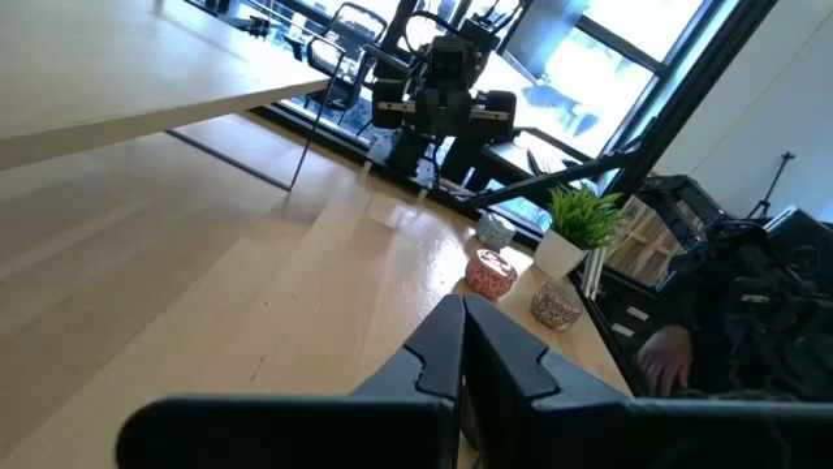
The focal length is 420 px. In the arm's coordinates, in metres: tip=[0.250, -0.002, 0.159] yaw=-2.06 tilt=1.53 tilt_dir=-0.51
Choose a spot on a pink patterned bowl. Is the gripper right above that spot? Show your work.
Pink patterned bowl: pixel (490, 272)
Spot straight below the gripper: below the picture
Gap right in the picture ≈ 0.154 m
Gap up in the picture ≈ 0.383 m
Picture right, in the arm's axes = (cos(yaw), sin(yaw)) = (cos(-2.06), sin(-2.06)) = (-0.470, -0.883)
Picture up, in the arm's axes = (-sin(yaw), cos(yaw)) = (0.883, -0.470)
Move = gap right × picture right + gap up × picture up = 0.154 × (-0.470, -0.883) + 0.383 × (0.883, -0.470) = (0.266, -0.316) m
Goal = tip + move = (0.250, -0.002) + (0.266, -0.316) = (0.516, -0.318) m
Length of the move = √(0.266² + (-0.316)²) = 0.413 m
Lined up (within 0.02 m)? 0.413 ≥ 0.02, so no
